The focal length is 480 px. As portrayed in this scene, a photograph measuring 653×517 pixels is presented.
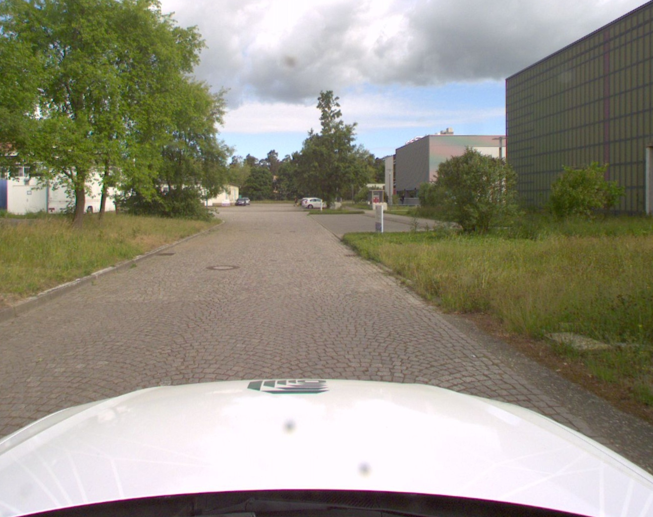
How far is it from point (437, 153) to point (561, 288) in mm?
53069

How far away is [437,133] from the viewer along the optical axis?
56442 mm

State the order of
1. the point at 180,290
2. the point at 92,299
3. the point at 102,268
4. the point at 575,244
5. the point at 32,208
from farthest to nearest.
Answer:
the point at 32,208
the point at 575,244
the point at 102,268
the point at 180,290
the point at 92,299

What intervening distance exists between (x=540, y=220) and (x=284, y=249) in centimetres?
1031

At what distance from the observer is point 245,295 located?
25.4 ft

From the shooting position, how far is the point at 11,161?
1495cm

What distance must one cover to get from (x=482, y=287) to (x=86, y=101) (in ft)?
58.9

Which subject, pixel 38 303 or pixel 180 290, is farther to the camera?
pixel 180 290

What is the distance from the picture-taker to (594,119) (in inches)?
1073

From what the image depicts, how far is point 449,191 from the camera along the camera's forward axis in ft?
58.2

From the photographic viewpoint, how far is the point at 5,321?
20.3ft

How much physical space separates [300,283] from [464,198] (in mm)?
10354

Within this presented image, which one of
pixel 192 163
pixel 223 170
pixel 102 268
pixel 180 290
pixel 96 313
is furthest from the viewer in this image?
pixel 223 170

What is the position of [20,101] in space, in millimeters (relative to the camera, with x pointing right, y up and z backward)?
(-9415, 4675, -13407)

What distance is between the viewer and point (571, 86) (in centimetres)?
2896

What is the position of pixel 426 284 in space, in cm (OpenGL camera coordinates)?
(159, -38, -818)

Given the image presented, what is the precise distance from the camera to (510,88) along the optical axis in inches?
1433

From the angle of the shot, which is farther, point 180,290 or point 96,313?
point 180,290

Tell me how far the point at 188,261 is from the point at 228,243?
4.90m

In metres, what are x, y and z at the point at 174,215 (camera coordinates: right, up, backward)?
(-8.42, 2.36, -25.62)

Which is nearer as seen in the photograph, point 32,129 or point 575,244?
point 575,244

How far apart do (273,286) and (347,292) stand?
4.63 feet

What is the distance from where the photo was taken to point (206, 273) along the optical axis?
1032 centimetres
